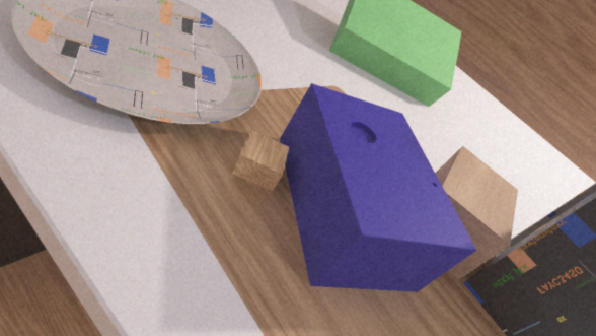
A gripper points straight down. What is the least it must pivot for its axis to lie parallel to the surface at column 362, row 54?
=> about 23 deg
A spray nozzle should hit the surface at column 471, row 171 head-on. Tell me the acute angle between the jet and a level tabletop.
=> about 90 deg
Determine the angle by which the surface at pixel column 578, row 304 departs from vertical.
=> about 0 deg
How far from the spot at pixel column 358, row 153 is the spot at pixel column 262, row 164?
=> about 2.7 in
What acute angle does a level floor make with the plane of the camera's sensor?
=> about 52 deg
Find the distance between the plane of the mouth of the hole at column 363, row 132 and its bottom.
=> about 0.2 in
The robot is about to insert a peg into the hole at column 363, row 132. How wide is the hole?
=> about 0.9 in
